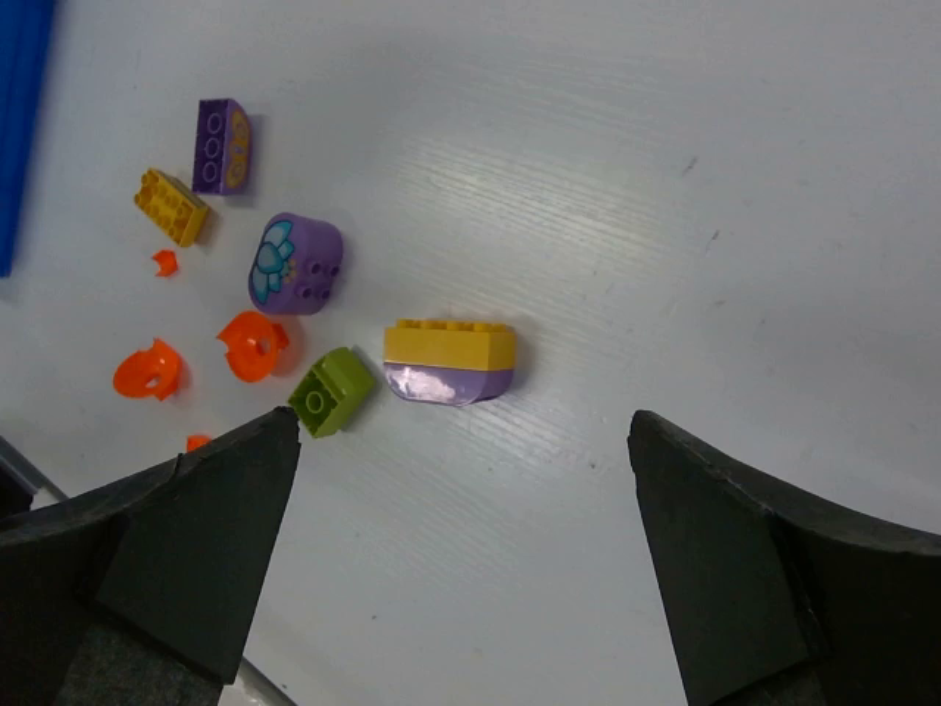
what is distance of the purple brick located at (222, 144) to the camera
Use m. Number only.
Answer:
0.383
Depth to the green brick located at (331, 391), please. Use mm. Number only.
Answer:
337
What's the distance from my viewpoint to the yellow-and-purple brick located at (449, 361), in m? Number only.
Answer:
0.292
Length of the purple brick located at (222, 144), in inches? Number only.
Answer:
2.5
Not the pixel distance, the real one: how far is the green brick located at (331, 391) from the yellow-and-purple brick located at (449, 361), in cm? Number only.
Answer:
8.6
